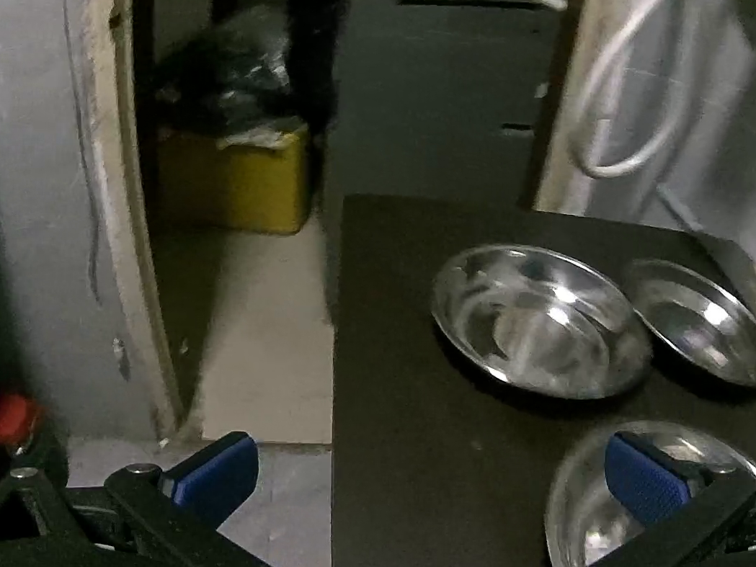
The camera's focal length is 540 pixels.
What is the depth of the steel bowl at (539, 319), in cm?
40.5
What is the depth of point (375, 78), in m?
1.061
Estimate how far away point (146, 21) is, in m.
0.680
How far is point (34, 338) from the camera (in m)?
0.872
